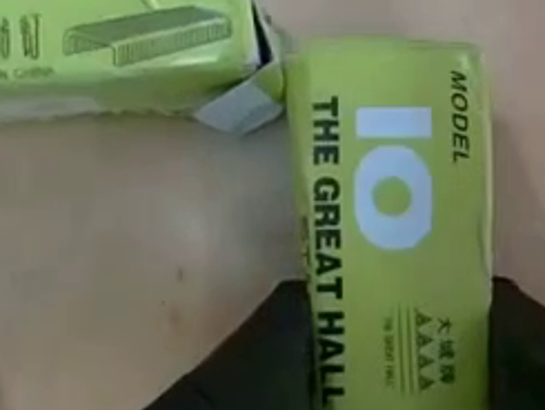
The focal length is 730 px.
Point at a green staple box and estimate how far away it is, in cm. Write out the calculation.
Position in the image: (390, 105)
Opposite edges: (305, 239), (490, 229)
Apparent span = sqrt((490 - 305)^2 + (239 - 229)^2) = 185 px
Real span: about 2.3 cm
Depth = focal length * real span / apparent span = 730 * 2.3 / 185 = 9.1 cm
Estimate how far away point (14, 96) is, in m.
0.086
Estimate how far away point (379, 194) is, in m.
0.090
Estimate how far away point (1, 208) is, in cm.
10.7
